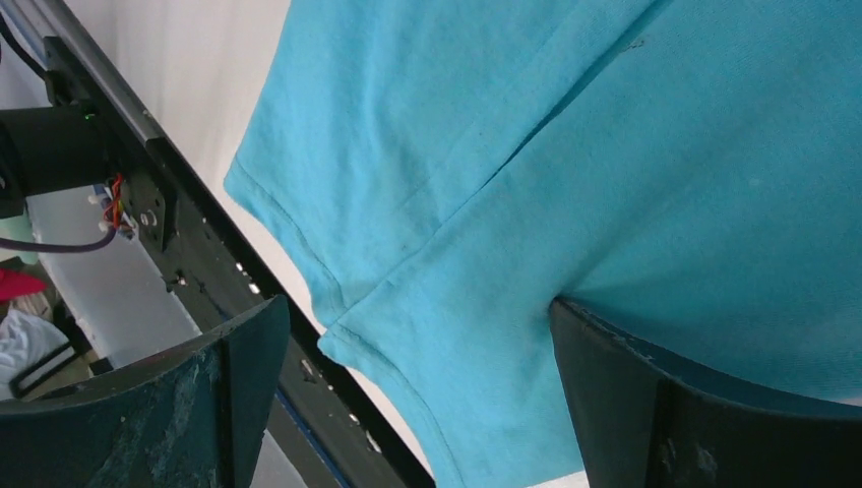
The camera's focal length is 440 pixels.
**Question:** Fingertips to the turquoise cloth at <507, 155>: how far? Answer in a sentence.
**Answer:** From the end effector fingertips to the turquoise cloth at <507, 155> it is 0.058 metres.

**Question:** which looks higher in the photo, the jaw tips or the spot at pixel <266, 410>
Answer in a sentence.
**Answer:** In the photo, the jaw tips appear higher than the spot at pixel <266, 410>.

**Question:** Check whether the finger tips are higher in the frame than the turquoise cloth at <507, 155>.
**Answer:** No.

